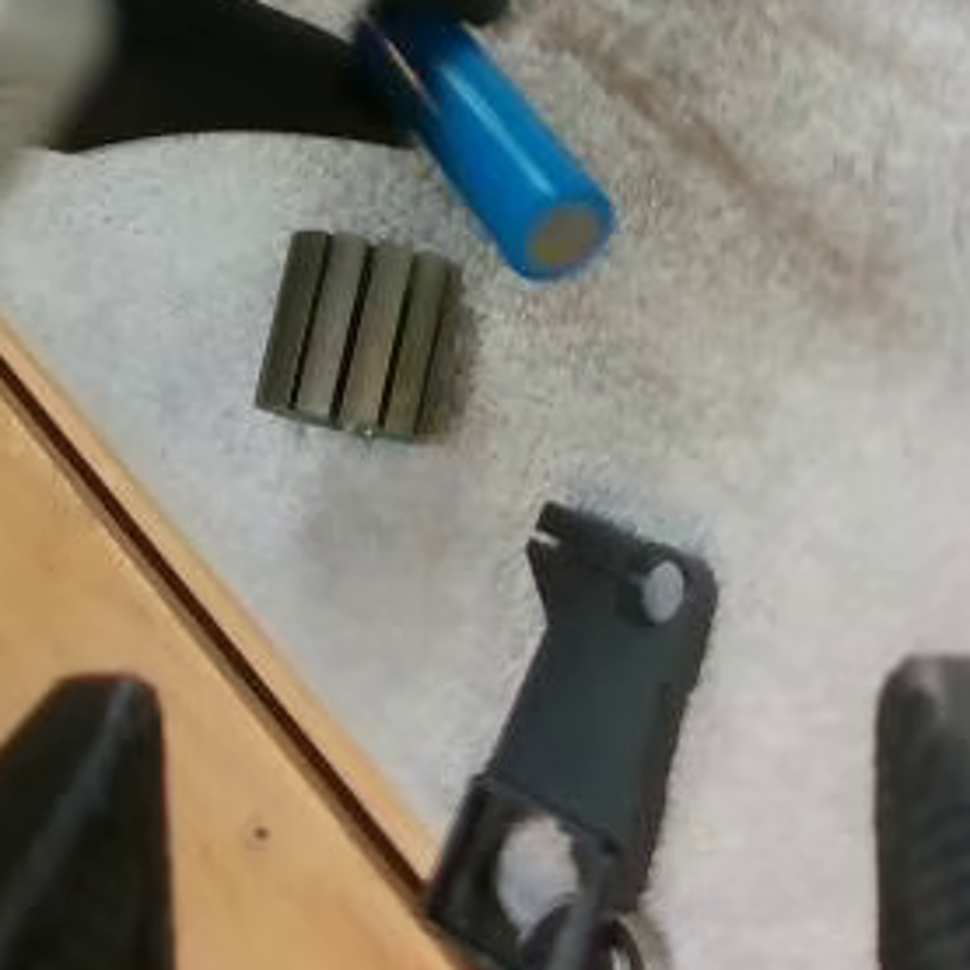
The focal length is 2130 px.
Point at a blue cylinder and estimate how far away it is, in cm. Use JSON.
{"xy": [499, 152], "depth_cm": 32.6}
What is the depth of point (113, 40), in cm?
31.5
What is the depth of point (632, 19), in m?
0.489
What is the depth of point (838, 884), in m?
0.416
